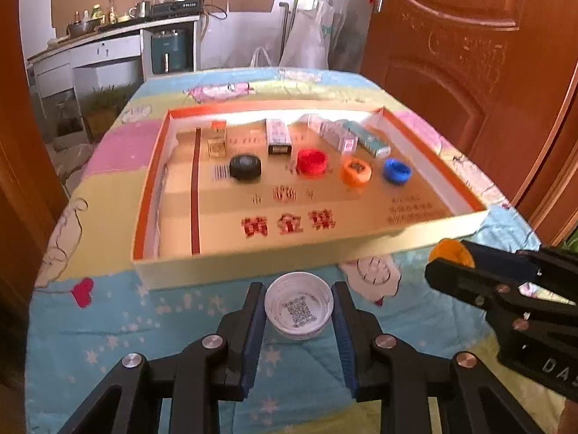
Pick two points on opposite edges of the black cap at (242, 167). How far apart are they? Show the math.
Real span ≈ 2.9 cm
Opposite edges: (229, 167), (261, 167)
Span in pixels = 261 − 229 = 32 px
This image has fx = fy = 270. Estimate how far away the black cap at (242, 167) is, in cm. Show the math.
Distance from the camera = focal length × real span / span in pixels = 270 × 2.9 / 32 = 24.5 cm
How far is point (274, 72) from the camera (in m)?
0.540
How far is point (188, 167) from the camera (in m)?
0.247
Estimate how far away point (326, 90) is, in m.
0.478
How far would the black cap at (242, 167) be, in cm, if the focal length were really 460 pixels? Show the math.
Distance from the camera = focal length × real span / span in pixels = 460 × 2.9 / 32 = 41.7 cm
